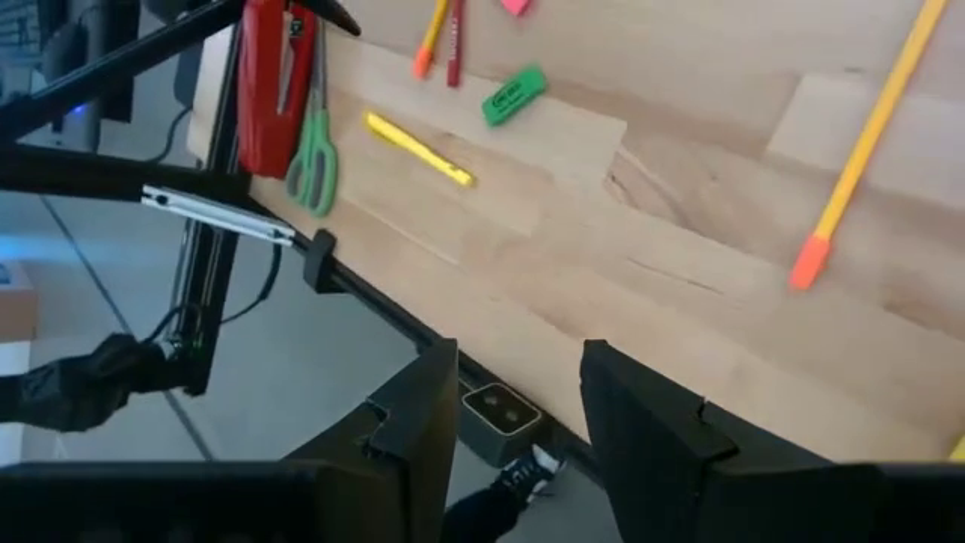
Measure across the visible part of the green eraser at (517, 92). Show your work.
Real size ≈ 4.8 cm
Opposite edges: (486, 116), (542, 74)
Apparent size = sqrt((542 - 486)^2 + (116 - 74)^2) = 70 px
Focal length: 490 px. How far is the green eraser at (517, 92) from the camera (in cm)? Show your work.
Depth = focal length * real size / apparent size = 490 * 4.8 / 70 = 33.6 cm
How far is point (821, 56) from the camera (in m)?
0.240
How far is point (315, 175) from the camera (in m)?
0.481
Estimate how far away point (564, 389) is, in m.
0.328
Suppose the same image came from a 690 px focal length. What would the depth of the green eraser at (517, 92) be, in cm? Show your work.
Depth = focal length * real size / apparent size = 690 * 4.8 / 70 = 47.3 cm
